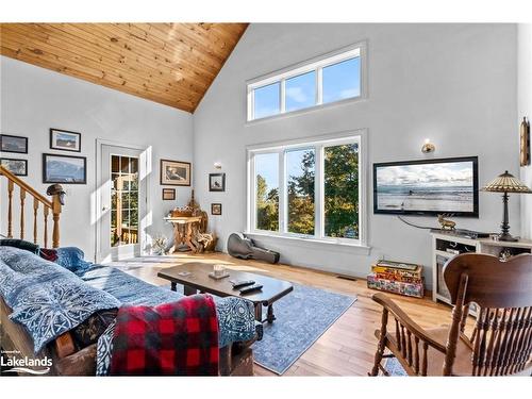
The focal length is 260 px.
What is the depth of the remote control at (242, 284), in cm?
225.2
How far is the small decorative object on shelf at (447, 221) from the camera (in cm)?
290.7
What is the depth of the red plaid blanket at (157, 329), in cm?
87.5
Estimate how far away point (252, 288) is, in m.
2.15
